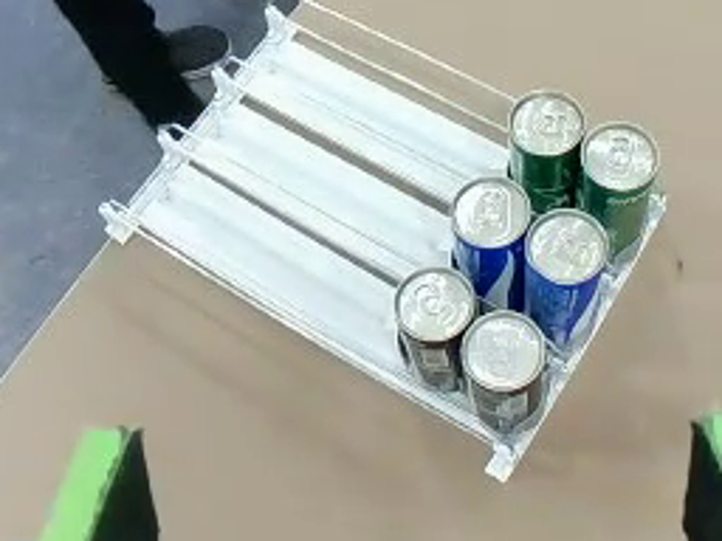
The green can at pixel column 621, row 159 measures 46 mm across.
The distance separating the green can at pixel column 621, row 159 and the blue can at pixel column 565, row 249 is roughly 74 mm.
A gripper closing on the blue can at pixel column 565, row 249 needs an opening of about 46 mm.
